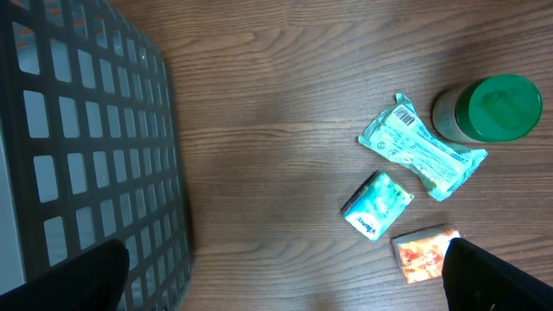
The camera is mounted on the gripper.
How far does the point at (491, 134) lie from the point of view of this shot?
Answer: ~26.8 cm.
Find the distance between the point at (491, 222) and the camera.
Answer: ~35.3 cm.
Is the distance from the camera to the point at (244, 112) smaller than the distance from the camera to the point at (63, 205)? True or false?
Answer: False.
